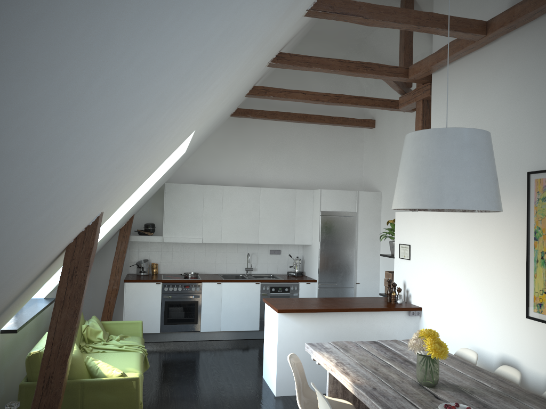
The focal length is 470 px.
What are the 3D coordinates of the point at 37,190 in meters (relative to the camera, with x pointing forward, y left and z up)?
(1.19, 0.59, 0.03)

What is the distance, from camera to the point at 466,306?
4.57 meters

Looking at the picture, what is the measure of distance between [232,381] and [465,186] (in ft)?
12.1

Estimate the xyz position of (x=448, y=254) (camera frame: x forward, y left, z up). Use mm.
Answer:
(4892, -1812, -516)

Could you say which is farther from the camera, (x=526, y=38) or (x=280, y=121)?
(x=280, y=121)

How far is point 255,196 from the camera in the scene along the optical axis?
24.8 feet

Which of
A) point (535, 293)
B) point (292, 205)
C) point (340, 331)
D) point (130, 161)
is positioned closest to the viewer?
point (130, 161)

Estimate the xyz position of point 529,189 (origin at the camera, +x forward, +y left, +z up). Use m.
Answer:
(3.81, -2.07, 0.12)

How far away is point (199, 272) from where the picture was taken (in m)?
7.79

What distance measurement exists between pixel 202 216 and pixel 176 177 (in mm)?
881

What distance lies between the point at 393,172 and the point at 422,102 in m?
2.01

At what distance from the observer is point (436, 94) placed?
521cm

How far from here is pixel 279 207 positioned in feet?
25.1

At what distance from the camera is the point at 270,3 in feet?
6.33

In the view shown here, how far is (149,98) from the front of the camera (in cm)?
142

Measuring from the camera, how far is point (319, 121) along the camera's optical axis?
7.89m

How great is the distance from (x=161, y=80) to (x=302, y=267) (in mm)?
7038

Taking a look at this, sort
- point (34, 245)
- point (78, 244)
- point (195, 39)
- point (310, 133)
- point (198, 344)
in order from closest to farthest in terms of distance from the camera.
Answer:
point (195, 39) → point (34, 245) → point (78, 244) → point (198, 344) → point (310, 133)

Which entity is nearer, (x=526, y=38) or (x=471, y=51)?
(x=526, y=38)

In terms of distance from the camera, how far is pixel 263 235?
7592 mm

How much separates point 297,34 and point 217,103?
7.20ft

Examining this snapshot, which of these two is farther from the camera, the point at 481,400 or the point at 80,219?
the point at 481,400

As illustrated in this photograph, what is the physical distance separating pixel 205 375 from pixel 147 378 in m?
0.65
